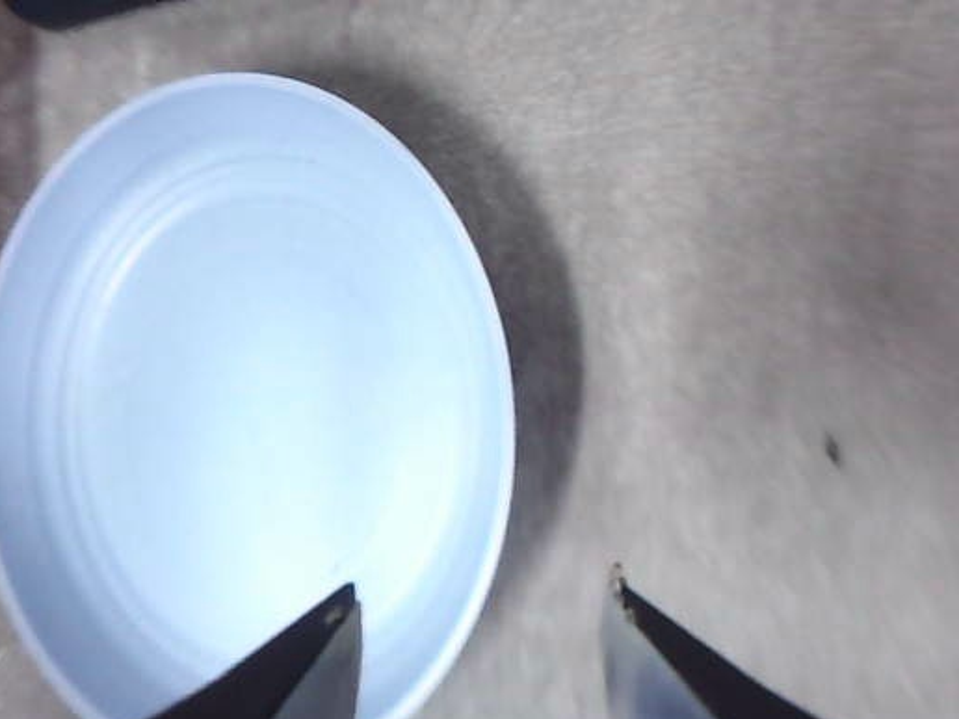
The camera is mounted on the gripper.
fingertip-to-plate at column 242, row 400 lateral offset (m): 0.08 left
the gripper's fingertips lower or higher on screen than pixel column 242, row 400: lower
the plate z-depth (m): 0.27
